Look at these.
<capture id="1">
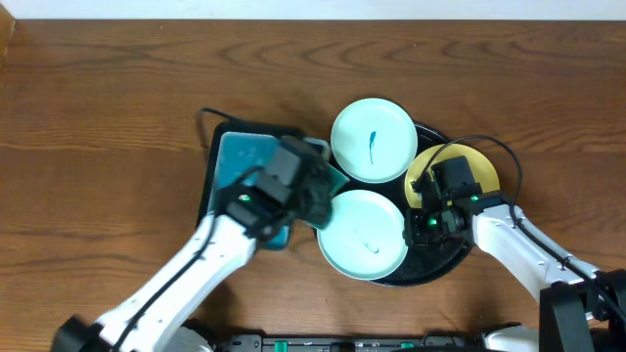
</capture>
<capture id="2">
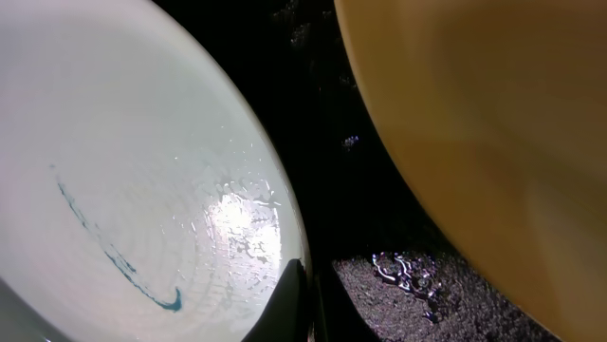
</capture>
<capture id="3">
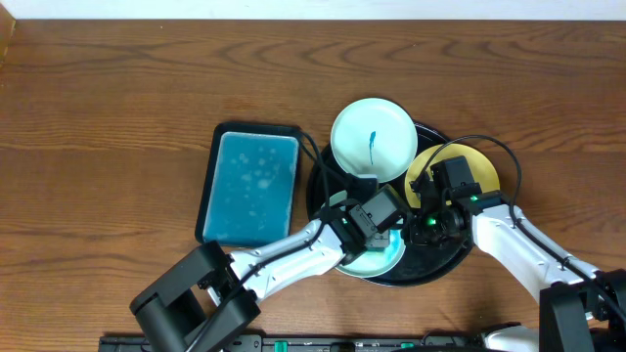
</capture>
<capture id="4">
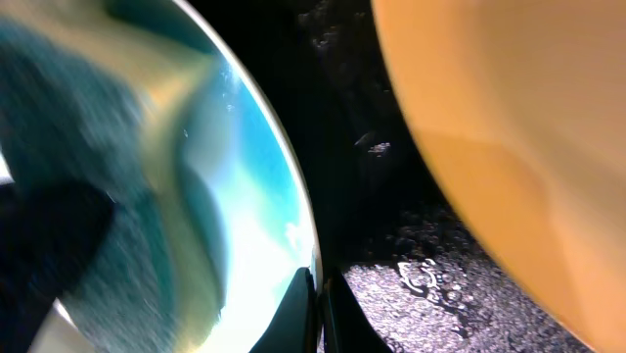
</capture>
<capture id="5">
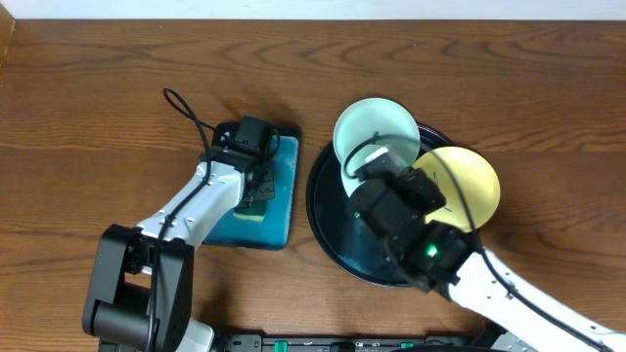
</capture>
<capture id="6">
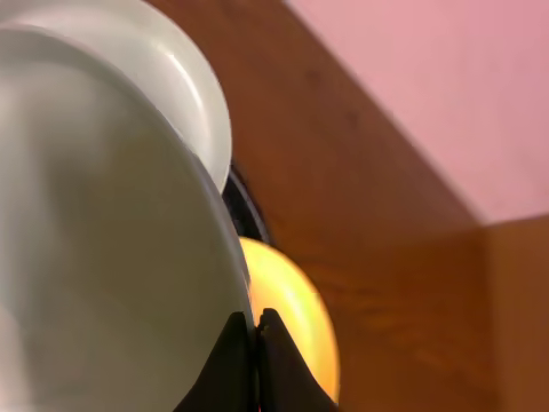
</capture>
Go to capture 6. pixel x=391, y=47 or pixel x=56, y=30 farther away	pixel x=391, y=47
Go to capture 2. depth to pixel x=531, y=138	6.7 centimeters
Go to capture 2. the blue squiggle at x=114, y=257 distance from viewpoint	12.3 centimeters
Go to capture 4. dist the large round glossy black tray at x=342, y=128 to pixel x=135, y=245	7.3 centimeters
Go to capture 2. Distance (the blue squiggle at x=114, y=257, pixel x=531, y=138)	14.4 centimeters
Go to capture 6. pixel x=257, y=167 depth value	38.0 centimeters
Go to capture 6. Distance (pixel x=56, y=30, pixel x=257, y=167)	21.0 centimeters
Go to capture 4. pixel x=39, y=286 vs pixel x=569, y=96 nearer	pixel x=569, y=96
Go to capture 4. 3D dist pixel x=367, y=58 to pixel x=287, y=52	2.3 centimeters
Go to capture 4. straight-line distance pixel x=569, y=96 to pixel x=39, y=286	13.7 centimeters
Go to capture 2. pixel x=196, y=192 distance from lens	10.3 centimeters
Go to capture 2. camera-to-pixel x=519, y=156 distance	6.8 centimeters
